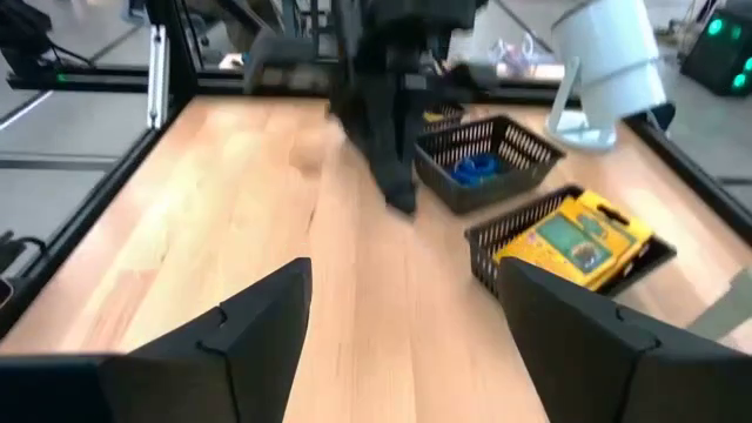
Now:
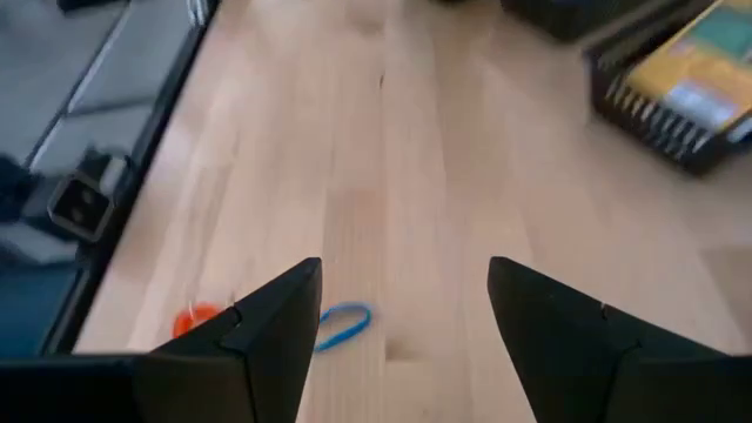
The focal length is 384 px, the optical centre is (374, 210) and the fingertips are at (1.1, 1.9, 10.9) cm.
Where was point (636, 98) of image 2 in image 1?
[501, 271]
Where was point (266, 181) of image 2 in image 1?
[188, 289]
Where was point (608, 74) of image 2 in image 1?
[483, 249]
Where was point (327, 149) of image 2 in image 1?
[252, 270]
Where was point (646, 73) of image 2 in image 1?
[510, 252]
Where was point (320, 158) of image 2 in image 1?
[244, 277]
